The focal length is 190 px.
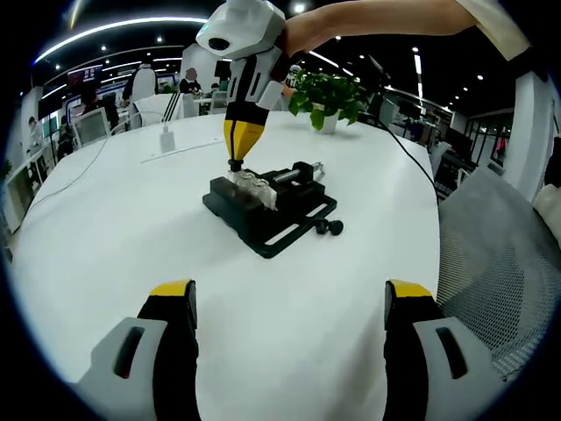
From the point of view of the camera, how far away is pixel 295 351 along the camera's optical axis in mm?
104

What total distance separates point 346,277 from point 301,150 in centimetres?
40.5

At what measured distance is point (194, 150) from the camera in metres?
0.427

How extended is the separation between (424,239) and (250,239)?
0.858ft

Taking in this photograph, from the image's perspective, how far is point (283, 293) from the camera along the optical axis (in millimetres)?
149

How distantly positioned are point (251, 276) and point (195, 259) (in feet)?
0.195

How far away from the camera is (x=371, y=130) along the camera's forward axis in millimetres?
1307

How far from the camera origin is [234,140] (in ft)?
0.620

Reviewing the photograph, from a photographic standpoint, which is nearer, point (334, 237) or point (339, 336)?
point (339, 336)

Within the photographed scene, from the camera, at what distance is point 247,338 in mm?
109

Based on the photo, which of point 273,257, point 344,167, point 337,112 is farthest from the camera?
point 337,112

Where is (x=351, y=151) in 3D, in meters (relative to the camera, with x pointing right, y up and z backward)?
(0.223, 0.179, -0.590)

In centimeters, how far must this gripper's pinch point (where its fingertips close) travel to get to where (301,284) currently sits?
4.6

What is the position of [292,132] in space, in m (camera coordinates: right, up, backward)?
(0.022, 0.290, -0.714)

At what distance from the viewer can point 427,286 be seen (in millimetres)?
157

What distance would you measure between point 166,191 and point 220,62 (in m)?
4.156

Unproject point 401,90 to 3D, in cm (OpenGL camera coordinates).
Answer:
(341.7, 334.9, -396.3)

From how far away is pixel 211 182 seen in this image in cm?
20.9

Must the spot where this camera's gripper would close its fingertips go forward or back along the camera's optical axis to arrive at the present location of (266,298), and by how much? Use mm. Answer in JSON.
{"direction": "forward", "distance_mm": 26}

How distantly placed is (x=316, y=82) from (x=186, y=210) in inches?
28.30

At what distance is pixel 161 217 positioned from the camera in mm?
204

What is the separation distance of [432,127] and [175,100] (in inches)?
213.19

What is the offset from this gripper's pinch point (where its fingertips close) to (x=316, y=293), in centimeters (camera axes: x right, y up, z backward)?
(2.3, -2.2, -3.6)

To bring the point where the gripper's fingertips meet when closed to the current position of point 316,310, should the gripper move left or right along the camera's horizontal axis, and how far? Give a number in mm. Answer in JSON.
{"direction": "right", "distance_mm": 21}

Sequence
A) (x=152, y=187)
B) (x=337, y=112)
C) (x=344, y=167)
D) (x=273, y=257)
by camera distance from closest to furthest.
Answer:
(x=273, y=257) < (x=152, y=187) < (x=344, y=167) < (x=337, y=112)

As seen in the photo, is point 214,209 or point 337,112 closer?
point 214,209
